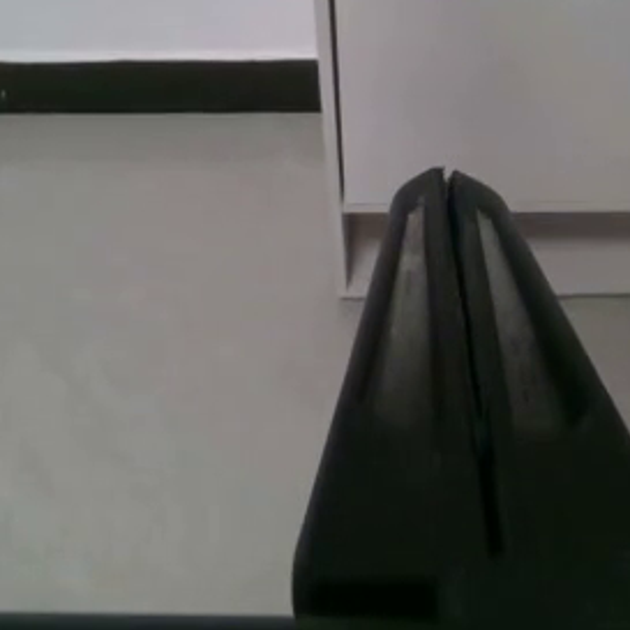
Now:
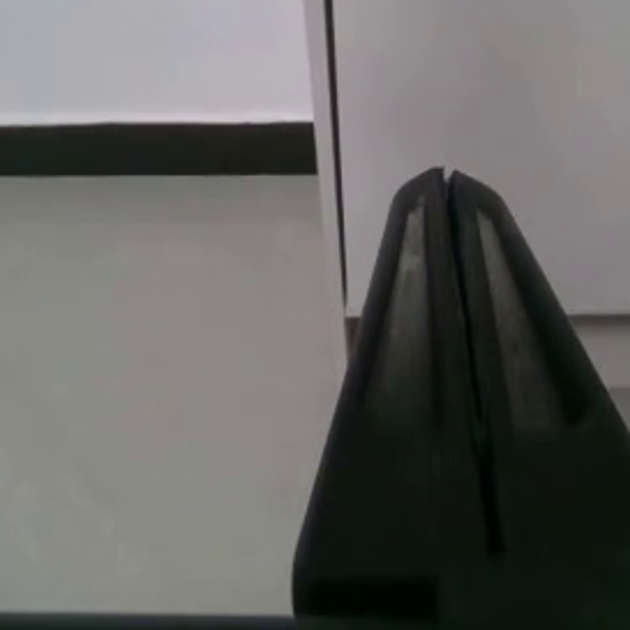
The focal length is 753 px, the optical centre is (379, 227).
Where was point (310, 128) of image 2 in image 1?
[314, 69]
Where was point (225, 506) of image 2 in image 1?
[235, 392]
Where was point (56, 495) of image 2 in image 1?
[82, 383]
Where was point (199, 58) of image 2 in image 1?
out of view
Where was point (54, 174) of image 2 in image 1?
[73, 110]
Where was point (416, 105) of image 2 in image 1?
out of view
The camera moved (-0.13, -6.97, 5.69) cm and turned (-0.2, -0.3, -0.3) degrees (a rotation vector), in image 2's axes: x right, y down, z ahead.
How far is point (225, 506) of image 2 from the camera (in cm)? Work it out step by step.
In image 1: (235, 392)
Lens distortion: small
Corrected for the turn = (235, 392) rotated by (0.2, 0.3, 0.3) degrees = (238, 388)
Disparity in y = 388 − 506 = -118 px
Pixels from centre = 388 − 227 = 161 px
Depth = (focal length × move down − pixels from centre × move ahead) ÷ disparity = (753 × (-6.97) − 161 × 5.69) ÷ (-118) = (-5248.41 − 916.09) ÷ (-118) = -6164.5 ÷ (-118) = 52.2 cm
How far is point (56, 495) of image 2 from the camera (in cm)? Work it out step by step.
In image 1: (82, 383)
Lens distortion: small
Corrected for the turn = (82, 383) rotated by (0.2, 0.3, 0.3) degrees = (86, 378)
Disparity in y = 378 − 495 = -117 px
Pixels from centre = 378 − 227 = 151 px
Depth = (focal length × move down − pixels from centre × move ahead) ÷ disparity = (753 × (-6.97) − 151 × 5.69) ÷ (-117) = (-5248.41 − 859.19) ÷ (-117) = -6107.6 ÷ (-117) = 52.2 cm
